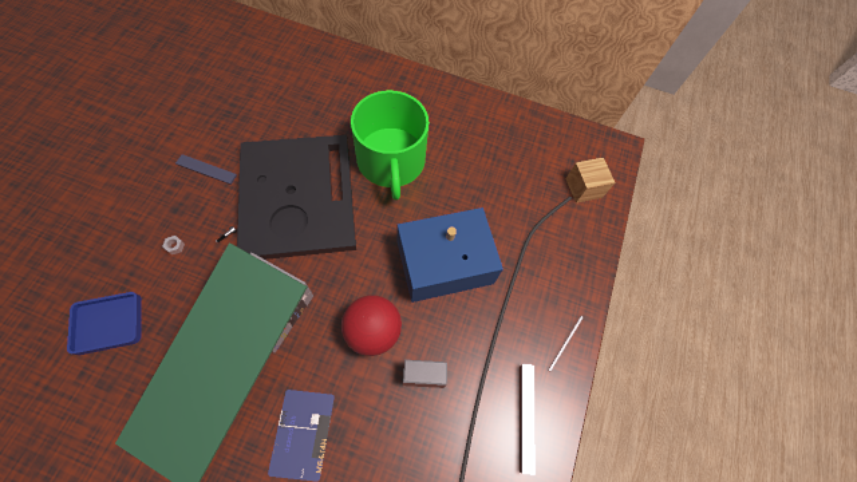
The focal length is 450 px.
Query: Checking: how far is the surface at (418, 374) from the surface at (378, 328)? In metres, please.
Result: 0.07
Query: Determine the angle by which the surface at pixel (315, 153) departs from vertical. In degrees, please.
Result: 90
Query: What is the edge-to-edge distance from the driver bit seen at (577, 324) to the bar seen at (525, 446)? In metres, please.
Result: 0.02
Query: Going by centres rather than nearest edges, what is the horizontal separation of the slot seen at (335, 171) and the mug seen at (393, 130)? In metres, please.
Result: 0.08
